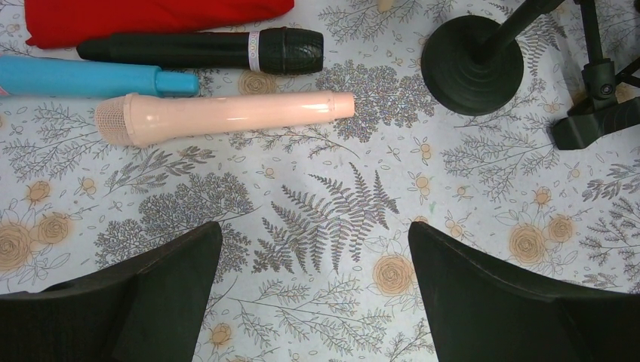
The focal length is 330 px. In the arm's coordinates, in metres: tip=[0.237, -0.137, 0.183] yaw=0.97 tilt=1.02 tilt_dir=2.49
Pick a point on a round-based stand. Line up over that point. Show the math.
Round-based stand: pixel (472, 87)
Spot straight below the gripper: (304, 228)
Gap right in the image: about 0.171 m
Gap up in the image: about 0.145 m
Image right, in the arm's axes = (cos(yaw), sin(yaw)) = (cos(0.97), sin(0.97)) = (0.565, 0.825)
Image up, in the arm's axes = (-sin(yaw), cos(yaw)) = (-0.825, 0.565)
Move = gap right * image right + gap up * image up = 0.171 * (0.565, 0.825) + 0.145 * (-0.825, 0.565) = (-0.023, 0.223) m
Target = tip + move = (0.237, -0.137) + (-0.023, 0.223) = (0.214, 0.086) m
Length of the move = sqrt((-0.023)^2 + 0.223^2) = 0.224 m
Lined up already (within 0.02 m)? 0.224 >= 0.02, so no
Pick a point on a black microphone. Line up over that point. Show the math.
Black microphone: pixel (278, 50)
Spot straight below the gripper: (304, 228)
Gap right in the image: about -0.026 m
Gap up in the image: about 0.162 m
Image right, in the arm's axes = (cos(yaw), sin(yaw)) = (cos(0.97), sin(0.97)) = (0.565, 0.825)
Image up, in the arm's axes = (-sin(yaw), cos(yaw)) = (-0.825, 0.565)
Move = gap right * image right + gap up * image up = -0.026 * (0.565, 0.825) + 0.162 * (-0.825, 0.565) = (-0.148, 0.070) m
Target = tip + move = (0.237, -0.137) + (-0.148, 0.070) = (0.089, -0.067) m
Length of the move = sqrt((-0.148)^2 + 0.070^2) = 0.164 m
Lined up already (within 0.02 m)? 0.164 >= 0.02, so no
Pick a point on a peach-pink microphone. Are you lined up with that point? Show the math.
Peach-pink microphone: pixel (139, 120)
Spot straight below the gripper: (304, 228)
Gap right in the image: about -0.144 m
Gap up in the image: about 0.092 m
Image right, in the arm's axes = (cos(yaw), sin(yaw)) = (cos(0.97), sin(0.97)) = (0.565, 0.825)
Image up, in the arm's axes = (-sin(yaw), cos(yaw)) = (-0.825, 0.565)
Move = gap right * image right + gap up * image up = -0.144 * (0.565, 0.825) + 0.092 * (-0.825, 0.565) = (-0.157, -0.067) m
Target = tip + move = (0.237, -0.137) + (-0.157, -0.067) = (0.080, -0.204) m
Length of the move = sqrt((-0.157)^2 + (-0.067)^2) = 0.171 m
Lined up (within 0.02 m)? 0.171 >= 0.02, so no
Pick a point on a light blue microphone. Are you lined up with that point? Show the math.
Light blue microphone: pixel (32, 75)
Spot straight below the gripper: (304, 228)
Gap right in the image: about -0.246 m
Gap up in the image: about 0.134 m
Image right, in the arm's axes = (cos(yaw), sin(yaw)) = (cos(0.97), sin(0.97)) = (0.565, 0.825)
Image up, in the arm's axes = (-sin(yaw), cos(yaw)) = (-0.825, 0.565)
Move = gap right * image right + gap up * image up = -0.246 * (0.565, 0.825) + 0.134 * (-0.825, 0.565) = (-0.250, -0.127) m
Target = tip + move = (0.237, -0.137) + (-0.250, -0.127) = (-0.013, -0.264) m
Length of the move = sqrt((-0.250)^2 + (-0.127)^2) = 0.280 m
Lined up (within 0.02 m)? 0.280 >= 0.02, so no
